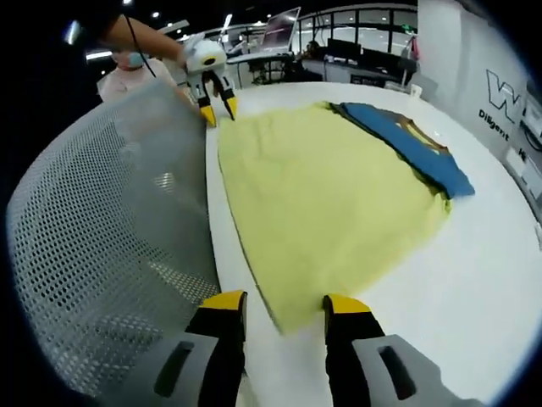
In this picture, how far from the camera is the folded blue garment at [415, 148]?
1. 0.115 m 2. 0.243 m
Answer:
2
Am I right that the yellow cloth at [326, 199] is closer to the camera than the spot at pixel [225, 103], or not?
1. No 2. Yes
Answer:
2
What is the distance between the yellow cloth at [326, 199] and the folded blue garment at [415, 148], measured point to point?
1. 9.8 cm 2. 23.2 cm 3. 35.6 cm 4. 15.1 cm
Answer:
2
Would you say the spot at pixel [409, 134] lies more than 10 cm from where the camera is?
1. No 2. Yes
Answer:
2
